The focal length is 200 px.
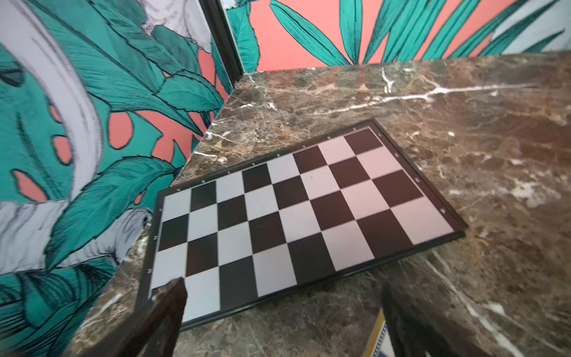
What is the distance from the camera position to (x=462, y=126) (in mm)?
244

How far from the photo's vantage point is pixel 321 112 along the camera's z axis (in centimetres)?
31.4

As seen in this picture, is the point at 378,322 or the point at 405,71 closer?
the point at 378,322

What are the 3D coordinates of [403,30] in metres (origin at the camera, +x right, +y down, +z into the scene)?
(0.217, -0.235, 0.352)

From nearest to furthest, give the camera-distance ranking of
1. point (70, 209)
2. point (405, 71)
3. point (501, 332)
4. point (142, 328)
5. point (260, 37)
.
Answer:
1. point (142, 328)
2. point (501, 332)
3. point (70, 209)
4. point (405, 71)
5. point (260, 37)

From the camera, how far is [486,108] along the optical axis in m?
0.253

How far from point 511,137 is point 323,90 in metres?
0.241

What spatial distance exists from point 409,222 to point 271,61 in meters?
0.416

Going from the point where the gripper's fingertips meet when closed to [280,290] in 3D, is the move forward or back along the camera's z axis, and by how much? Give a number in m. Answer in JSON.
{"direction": "forward", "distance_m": 0.061}

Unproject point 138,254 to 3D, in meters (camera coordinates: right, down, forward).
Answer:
(-0.166, 0.089, 0.234)

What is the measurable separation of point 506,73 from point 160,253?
489 millimetres

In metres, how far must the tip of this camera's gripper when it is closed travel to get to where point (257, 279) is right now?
0.078

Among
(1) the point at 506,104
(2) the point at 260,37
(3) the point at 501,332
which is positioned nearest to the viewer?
(3) the point at 501,332

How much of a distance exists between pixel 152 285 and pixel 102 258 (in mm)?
139

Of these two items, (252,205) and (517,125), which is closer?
(252,205)

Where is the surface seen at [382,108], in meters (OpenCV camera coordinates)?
(0.148, -0.089, 0.292)

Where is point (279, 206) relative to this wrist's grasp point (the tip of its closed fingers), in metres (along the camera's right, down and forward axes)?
(-0.001, -0.019, 0.103)

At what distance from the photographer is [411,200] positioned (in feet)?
0.572

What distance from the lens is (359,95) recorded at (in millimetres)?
319

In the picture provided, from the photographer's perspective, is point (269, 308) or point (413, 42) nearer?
point (269, 308)

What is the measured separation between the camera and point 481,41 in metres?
0.335

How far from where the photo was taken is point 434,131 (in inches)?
9.76

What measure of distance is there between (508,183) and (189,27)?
1.595ft

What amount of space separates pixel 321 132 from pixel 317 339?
0.733ft

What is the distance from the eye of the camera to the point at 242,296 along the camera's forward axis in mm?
159

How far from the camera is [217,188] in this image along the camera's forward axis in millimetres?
228

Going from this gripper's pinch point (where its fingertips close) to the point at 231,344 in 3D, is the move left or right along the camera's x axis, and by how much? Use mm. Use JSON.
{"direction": "left", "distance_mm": 40}
